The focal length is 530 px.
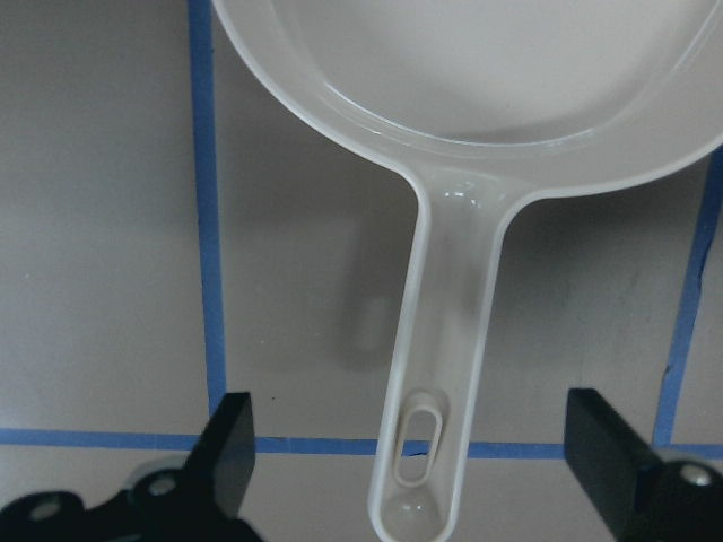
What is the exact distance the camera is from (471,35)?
8.88 inches

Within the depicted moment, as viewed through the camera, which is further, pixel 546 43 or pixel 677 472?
pixel 546 43

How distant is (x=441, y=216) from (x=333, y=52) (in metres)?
0.09

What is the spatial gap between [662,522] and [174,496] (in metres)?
0.08

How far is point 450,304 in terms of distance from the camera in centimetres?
19.6

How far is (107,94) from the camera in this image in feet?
0.77

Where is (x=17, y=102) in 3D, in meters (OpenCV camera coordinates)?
(-0.158, -0.075, 0.235)

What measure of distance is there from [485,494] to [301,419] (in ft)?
0.37

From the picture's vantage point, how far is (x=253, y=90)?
23.5 cm

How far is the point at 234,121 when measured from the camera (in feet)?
0.78

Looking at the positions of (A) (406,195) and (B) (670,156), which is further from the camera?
(A) (406,195)

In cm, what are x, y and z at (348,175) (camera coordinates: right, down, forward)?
(-1.0, -4.4, 24.5)

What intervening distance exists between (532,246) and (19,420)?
281 mm

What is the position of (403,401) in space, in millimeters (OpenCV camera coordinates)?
(12, 48, 193)

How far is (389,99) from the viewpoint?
0.762ft

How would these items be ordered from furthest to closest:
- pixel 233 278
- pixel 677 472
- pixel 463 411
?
pixel 233 278, pixel 463 411, pixel 677 472

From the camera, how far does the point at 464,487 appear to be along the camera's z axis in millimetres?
293

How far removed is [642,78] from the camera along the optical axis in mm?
231

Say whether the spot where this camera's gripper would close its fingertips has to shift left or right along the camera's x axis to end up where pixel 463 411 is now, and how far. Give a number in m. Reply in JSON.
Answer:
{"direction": "right", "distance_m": 0.022}

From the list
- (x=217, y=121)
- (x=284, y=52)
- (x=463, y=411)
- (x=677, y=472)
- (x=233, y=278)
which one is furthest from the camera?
(x=233, y=278)

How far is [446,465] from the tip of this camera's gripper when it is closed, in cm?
4.5

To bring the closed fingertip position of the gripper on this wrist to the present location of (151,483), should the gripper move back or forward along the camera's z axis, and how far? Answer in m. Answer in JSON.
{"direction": "back", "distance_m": 0.064}

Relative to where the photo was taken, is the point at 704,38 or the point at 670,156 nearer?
the point at 670,156

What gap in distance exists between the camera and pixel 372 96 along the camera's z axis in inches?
9.12

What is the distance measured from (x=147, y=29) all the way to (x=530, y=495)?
0.30 metres

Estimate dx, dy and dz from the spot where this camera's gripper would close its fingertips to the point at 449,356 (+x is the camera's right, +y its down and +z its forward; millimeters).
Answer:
(18, -7, 36)

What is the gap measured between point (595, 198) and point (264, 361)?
0.595 feet
